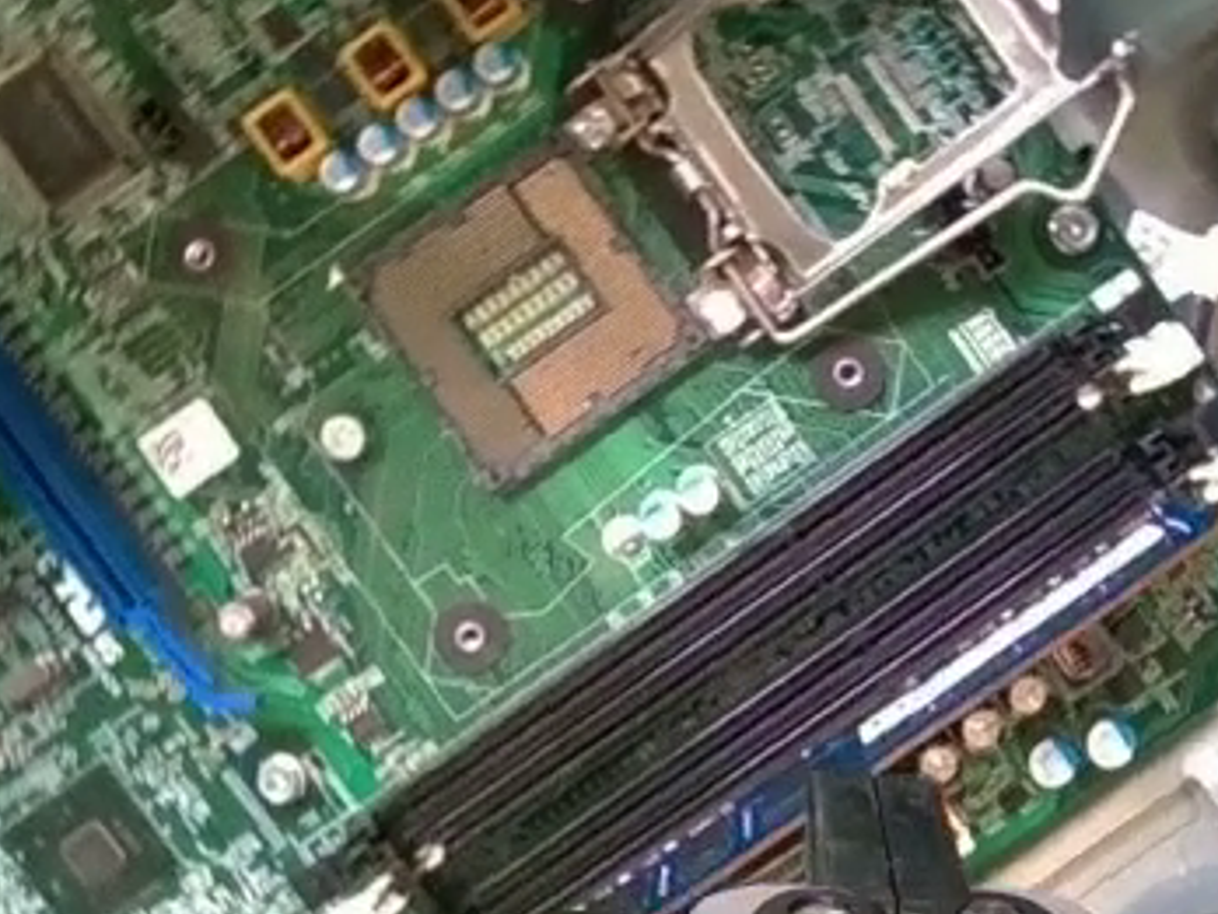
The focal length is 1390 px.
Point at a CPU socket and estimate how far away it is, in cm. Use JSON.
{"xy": [512, 313], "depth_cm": 22.2}
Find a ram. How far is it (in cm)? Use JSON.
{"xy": [1037, 618], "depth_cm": 20.4}
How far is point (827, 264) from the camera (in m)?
0.210
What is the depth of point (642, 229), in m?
0.221
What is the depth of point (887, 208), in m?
0.209
